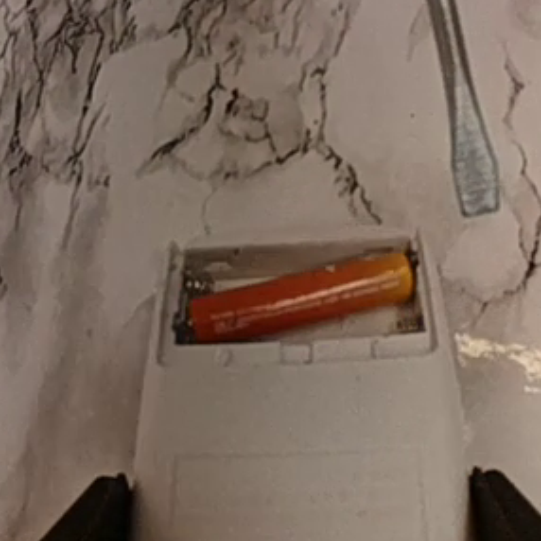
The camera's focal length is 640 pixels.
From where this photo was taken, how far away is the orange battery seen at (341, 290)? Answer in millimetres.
116
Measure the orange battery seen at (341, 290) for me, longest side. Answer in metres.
0.042
